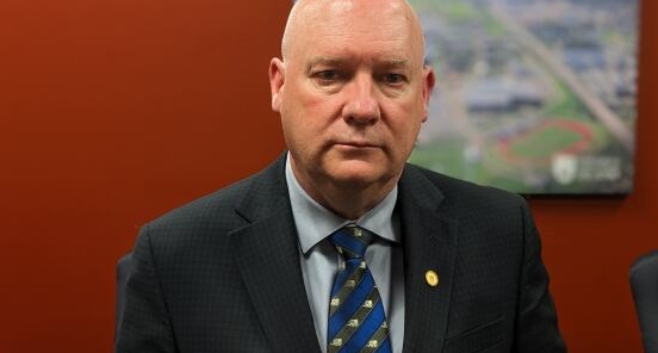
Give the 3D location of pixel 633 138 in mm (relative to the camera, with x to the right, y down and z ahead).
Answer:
(1124, -139, 3547)

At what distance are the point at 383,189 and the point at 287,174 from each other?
171 millimetres

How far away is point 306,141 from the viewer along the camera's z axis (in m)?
1.36

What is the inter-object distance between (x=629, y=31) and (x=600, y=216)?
0.69 meters

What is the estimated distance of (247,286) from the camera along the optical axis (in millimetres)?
1385

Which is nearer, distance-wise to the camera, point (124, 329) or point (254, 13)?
point (124, 329)

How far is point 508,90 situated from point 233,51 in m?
1.04

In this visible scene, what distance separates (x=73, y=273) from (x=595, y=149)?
2.05m

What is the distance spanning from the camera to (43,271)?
380 cm

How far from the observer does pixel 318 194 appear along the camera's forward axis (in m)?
1.45

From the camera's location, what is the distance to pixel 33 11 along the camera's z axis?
3.69 metres

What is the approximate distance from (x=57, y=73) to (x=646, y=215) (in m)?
2.29

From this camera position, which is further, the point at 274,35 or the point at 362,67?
the point at 274,35

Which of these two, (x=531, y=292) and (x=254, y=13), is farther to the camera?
(x=254, y=13)

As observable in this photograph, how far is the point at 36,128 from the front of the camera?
147 inches

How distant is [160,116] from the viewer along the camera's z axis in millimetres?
3704

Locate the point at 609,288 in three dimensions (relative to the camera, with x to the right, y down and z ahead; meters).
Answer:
(1.07, 0.43, 3.67)

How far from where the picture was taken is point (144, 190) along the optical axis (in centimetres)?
374

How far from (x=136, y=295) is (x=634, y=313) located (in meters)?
2.72

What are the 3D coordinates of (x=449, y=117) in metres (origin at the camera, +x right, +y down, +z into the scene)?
(0.45, -0.22, 3.60)

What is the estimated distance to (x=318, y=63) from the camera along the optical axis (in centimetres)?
132
